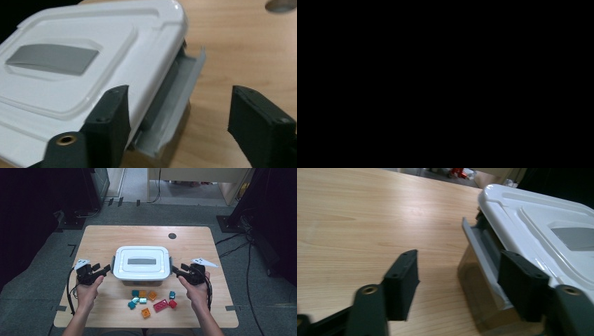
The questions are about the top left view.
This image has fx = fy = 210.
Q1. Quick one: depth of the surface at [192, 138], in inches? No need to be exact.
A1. Its depth is about 9 inches.

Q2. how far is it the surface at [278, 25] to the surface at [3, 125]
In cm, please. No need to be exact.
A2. About 35 centimeters.

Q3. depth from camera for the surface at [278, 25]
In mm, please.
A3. It's 298 millimeters away.

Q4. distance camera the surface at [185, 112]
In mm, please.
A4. That's 258 millimeters.

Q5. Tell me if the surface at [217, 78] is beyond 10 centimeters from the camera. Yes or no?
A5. Yes.

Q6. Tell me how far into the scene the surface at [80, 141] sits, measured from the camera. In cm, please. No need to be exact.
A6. 7 centimeters.

